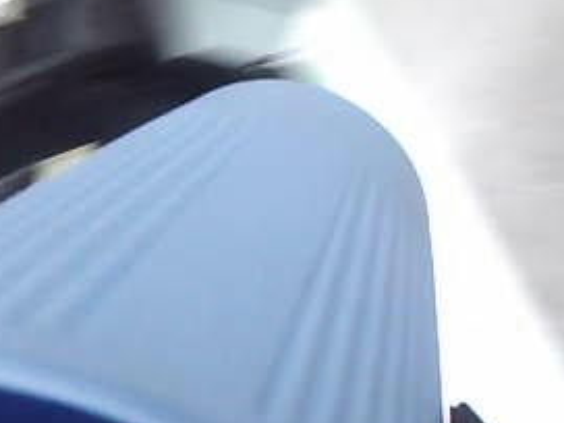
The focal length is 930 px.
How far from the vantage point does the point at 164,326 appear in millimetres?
80

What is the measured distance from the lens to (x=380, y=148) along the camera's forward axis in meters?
0.150

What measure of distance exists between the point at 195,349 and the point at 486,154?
12.24 inches

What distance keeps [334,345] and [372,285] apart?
1.8cm

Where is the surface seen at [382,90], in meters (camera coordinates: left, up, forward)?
(-0.048, 0.059, 0.452)

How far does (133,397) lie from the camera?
0.231 feet

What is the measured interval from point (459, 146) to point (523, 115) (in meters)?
0.040

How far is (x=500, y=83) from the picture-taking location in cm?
37.1

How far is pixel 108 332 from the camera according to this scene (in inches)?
3.02

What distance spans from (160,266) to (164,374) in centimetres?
1.7

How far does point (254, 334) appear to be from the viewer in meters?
0.084

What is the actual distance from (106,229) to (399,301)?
0.035 m

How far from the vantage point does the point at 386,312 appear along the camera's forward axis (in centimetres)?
10.4

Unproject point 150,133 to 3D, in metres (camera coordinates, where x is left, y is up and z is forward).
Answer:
(0.017, 0.010, 0.127)

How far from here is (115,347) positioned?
75 mm

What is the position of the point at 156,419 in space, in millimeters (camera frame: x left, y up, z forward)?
(9, -15, 70)

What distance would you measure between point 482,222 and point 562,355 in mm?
70

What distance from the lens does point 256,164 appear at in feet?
0.397

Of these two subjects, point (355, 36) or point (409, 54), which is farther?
point (355, 36)
